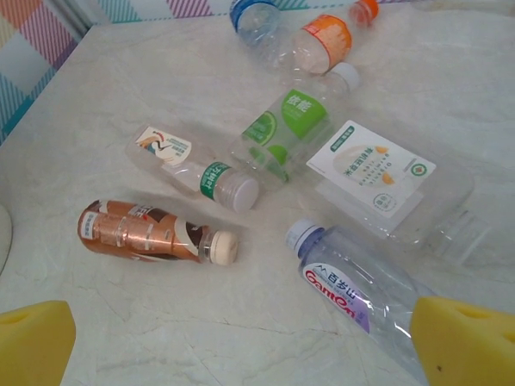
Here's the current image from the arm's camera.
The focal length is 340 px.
If the photo were flipped vertically, which side would the copper-labelled bottle located at column 150, row 233 be on, right or left?
=> left
In image pixels, stepping by dx = x of the blue-labelled bottle located at column 257, row 16 minus x of the copper-labelled bottle located at column 150, row 233 moves you which way, right or left?
=> right
